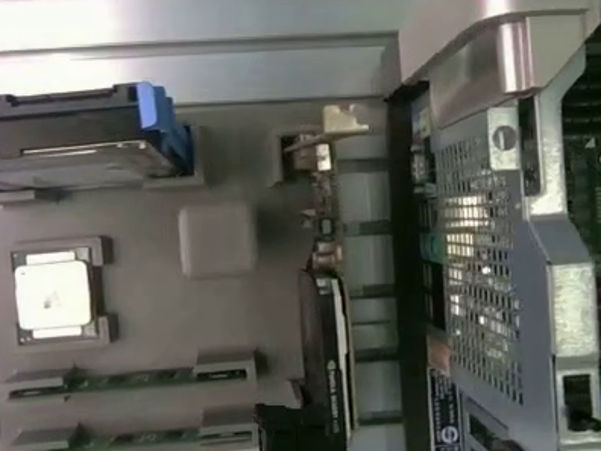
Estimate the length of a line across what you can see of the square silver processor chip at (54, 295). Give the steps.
Real span ≈ 4.3 cm
Edges: (15, 299), (90, 293)
Span in pixels = √((90 - 15)² + (299 - 293)²) = 75 px
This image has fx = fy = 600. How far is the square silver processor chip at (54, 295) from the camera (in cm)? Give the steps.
Distance = focal length · real span / span in pixels = 600 · 4.3 / 75 = 34.4 cm
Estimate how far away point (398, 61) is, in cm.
32.8
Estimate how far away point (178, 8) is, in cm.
37.8
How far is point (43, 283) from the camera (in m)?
0.35
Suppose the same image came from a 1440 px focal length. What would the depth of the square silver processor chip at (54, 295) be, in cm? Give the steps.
Distance = focal length · real span / span in pixels = 1440 · 4.3 / 75 = 82.6 cm
